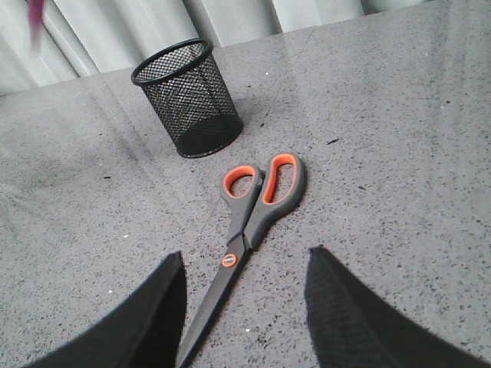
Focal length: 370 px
Along the tool's pointing axis, how far past the tip is the scissors at pixel (x=250, y=222)?
A) 168.1 cm
B) 76.4 cm
C) 15.8 cm
D) 34.8 cm

C

By how much, and which way, is the scissors at pixel (x=250, y=222) off to the side of the gripper?

Right by 0.3 cm.

